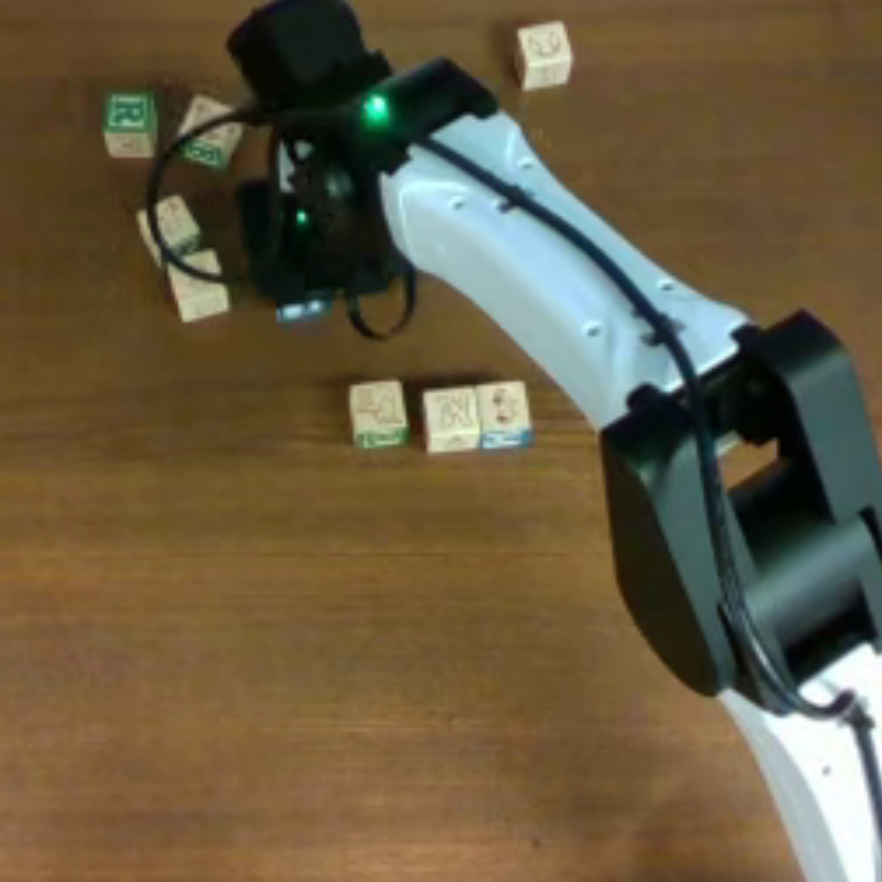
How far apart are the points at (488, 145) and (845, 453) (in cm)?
19.9
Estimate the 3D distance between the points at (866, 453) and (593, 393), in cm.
10.0
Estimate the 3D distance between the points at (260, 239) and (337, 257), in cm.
5.5
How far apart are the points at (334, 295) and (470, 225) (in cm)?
24.0
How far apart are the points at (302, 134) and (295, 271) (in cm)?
9.4
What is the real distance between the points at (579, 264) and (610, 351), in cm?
4.6
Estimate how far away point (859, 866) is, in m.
0.634
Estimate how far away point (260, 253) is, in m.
0.866
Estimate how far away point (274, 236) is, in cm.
87.0
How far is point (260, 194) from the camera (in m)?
0.873
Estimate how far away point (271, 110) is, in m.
0.793
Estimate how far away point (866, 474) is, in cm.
58.2
